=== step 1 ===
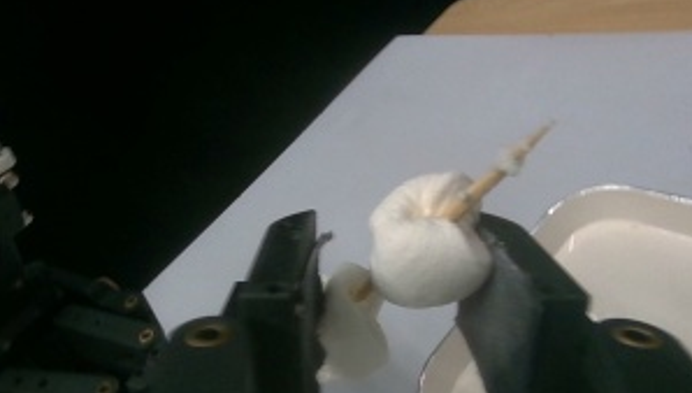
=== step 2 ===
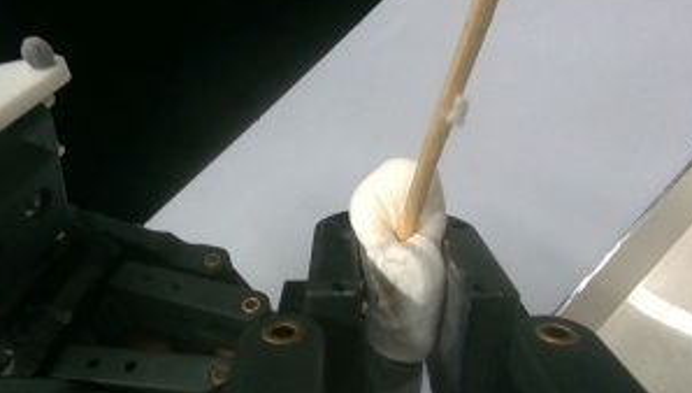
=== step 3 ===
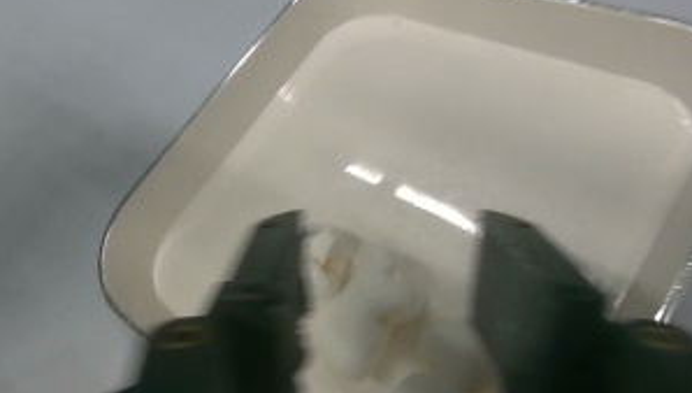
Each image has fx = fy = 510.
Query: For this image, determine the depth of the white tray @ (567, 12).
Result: 15.4cm.
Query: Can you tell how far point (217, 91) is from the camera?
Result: 18.0cm.
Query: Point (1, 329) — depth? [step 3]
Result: 18.1cm.
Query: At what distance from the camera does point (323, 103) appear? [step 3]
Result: 18.6cm.
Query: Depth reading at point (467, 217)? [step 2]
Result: 25.2cm.
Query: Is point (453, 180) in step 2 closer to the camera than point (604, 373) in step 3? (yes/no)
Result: No.
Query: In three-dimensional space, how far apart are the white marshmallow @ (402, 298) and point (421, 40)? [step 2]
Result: 33.1cm.
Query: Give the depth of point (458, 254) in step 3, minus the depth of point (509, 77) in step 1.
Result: -25.6cm.
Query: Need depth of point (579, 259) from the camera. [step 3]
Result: 13.0cm.
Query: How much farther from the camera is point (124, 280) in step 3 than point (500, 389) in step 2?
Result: 8.2cm.
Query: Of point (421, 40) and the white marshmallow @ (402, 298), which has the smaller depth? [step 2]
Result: The white marshmallow @ (402, 298).
